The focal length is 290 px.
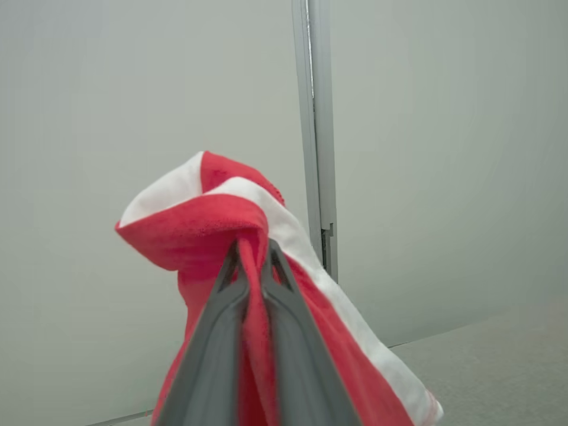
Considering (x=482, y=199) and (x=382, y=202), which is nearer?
(x=382, y=202)

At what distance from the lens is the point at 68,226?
0.553 metres

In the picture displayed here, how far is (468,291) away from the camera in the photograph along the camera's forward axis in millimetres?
918

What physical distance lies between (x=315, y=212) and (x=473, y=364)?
0.414 m

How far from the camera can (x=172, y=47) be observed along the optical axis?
532mm

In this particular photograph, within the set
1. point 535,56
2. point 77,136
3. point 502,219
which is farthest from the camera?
point 502,219

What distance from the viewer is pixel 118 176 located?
22.04 inches

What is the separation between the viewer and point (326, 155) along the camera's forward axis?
2.242 ft

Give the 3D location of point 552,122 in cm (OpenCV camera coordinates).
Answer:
(74.5, -25.2, 84.1)

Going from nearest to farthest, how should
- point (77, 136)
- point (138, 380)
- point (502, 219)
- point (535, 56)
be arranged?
point (77, 136), point (138, 380), point (535, 56), point (502, 219)

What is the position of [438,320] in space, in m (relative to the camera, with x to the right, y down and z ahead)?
(0.479, 0.335, 0.916)

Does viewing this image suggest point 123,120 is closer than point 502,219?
Yes

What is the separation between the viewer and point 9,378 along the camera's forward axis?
0.585 meters

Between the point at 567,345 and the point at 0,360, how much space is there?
1.101 m

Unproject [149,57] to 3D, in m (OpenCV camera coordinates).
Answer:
(-0.247, -0.288, 0.525)

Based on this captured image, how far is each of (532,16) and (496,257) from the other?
0.637m

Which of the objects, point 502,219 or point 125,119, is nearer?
point 125,119

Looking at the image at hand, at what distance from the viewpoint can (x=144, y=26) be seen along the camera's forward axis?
20.09 inches

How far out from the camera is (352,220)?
0.745m

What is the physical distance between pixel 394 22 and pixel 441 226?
20.30 inches

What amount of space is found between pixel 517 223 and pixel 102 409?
4.153 ft

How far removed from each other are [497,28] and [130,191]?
2.992 ft

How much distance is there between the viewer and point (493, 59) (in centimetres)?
73.4
